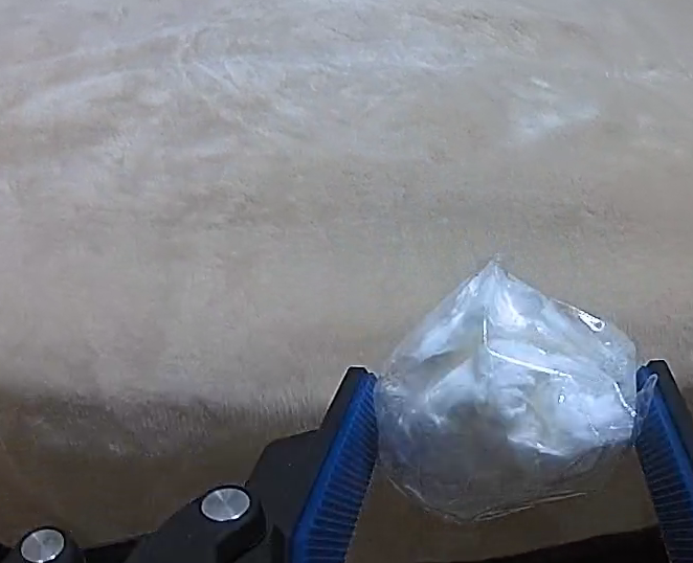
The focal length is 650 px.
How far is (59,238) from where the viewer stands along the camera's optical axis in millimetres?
257

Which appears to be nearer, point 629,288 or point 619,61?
point 629,288

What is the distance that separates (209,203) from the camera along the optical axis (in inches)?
11.03

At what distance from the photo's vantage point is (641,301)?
0.275m

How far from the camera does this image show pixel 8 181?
266 millimetres

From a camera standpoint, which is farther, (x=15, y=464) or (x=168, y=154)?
(x=168, y=154)

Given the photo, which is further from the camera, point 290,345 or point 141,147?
point 141,147

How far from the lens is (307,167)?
11.82 inches

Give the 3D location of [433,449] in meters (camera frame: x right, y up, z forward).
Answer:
(0.013, -0.026, 0.097)

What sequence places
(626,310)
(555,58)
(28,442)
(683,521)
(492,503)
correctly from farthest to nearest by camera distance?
1. (555,58)
2. (626,310)
3. (28,442)
4. (492,503)
5. (683,521)

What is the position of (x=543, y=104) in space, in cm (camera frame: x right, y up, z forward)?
(11.6, 10.6, 36.3)

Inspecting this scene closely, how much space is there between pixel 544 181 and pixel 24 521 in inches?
12.37

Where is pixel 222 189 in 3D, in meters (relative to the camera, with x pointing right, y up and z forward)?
(-0.057, 0.040, 0.286)

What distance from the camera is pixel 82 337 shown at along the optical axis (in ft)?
0.784

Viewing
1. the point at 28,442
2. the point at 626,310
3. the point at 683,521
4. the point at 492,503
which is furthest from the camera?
the point at 626,310

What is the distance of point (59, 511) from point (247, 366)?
0.127 metres

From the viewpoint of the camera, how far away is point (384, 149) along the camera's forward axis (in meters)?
0.312

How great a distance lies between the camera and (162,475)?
255 millimetres

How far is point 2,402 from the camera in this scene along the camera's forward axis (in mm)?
231

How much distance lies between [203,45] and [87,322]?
0.211 m

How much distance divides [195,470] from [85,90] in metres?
0.201

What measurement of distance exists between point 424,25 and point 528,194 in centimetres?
20.3

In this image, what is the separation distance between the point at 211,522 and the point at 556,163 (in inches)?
11.30
